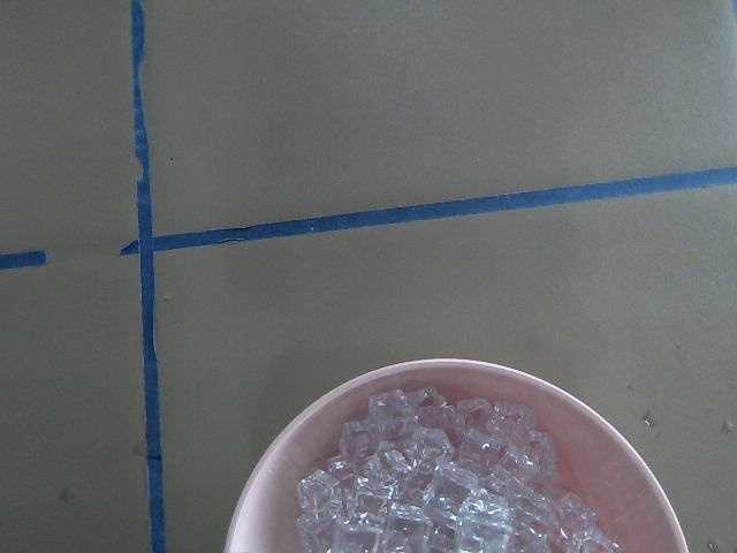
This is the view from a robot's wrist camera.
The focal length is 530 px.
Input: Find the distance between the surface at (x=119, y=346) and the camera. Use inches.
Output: 14.1 inches
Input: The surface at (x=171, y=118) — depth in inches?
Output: 14.6 inches
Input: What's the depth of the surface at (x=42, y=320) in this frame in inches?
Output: 14.4 inches
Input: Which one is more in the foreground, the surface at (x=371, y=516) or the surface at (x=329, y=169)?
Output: the surface at (x=371, y=516)
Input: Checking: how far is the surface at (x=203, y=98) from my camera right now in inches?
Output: 14.6 inches
